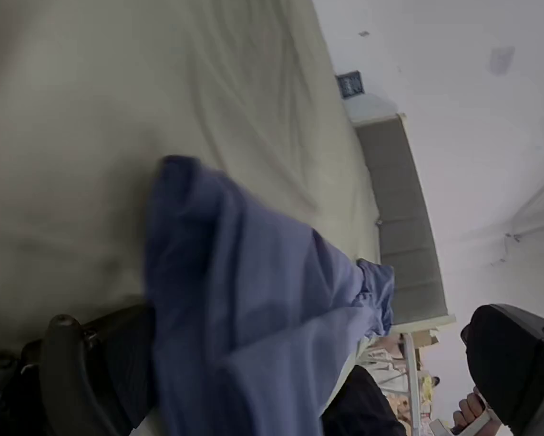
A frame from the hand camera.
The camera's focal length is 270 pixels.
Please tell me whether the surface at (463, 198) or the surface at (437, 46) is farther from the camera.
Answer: The surface at (463, 198)
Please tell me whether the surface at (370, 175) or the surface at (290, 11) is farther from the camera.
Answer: The surface at (370, 175)
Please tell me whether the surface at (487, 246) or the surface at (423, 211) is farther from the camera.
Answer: The surface at (487, 246)
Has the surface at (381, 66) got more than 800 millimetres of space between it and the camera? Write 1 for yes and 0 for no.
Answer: 1
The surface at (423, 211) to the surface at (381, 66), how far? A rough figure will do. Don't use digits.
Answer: Seven hundred sixty-one millimetres
